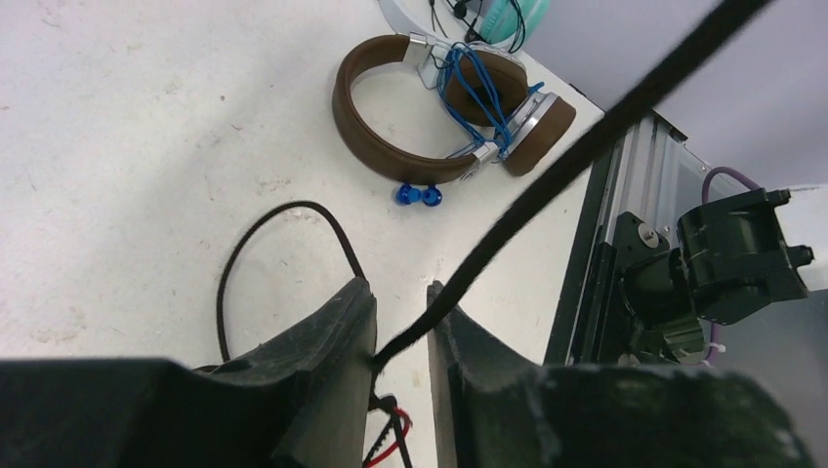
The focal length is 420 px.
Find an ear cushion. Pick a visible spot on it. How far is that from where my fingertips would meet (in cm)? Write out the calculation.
Where the fingertips would meet: pixel (397, 287), depth ≈ 14.9 cm
Ear cushion: pixel (547, 132), depth ≈ 38.1 cm
Forward = object depth - fingertip depth = 38.1 - 14.9 = 23.2 cm
Right of the fingertips ≈ 12.8 cm
Down from the fingertips ≈ -11.4 cm
Straight-line distance = sqrt(forward^2 + right^2 + down^2) = sqrt(23.2^2 + 12.8^2 + (-11.4)^2) = 28.8 cm
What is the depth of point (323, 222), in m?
0.33
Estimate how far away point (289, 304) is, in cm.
29.2
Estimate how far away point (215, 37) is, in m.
0.35
